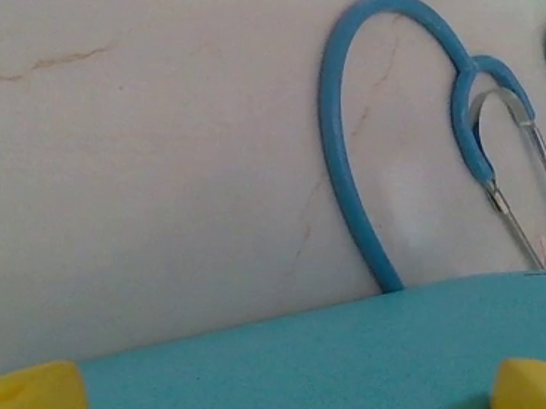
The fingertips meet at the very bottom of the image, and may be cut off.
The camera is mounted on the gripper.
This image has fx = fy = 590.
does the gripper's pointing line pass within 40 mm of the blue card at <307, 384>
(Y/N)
Y
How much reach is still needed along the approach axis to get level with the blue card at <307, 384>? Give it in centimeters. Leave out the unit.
1.6
